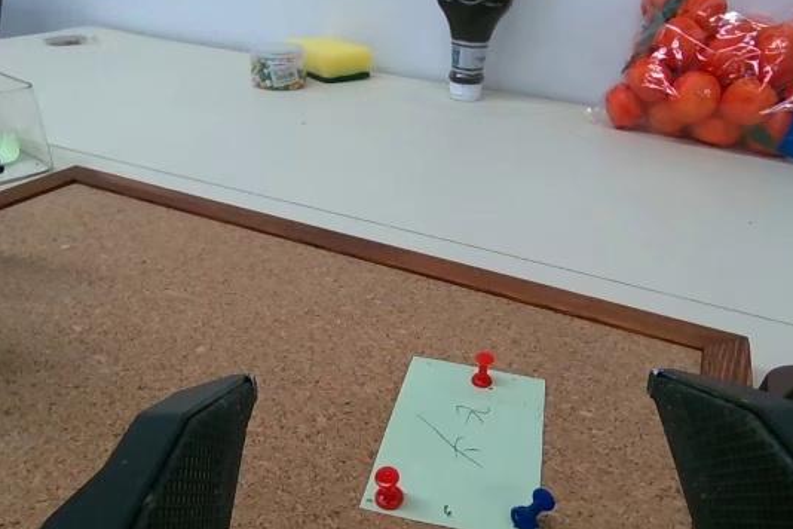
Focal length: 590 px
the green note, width 0.051 m
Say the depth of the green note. 0.187 m
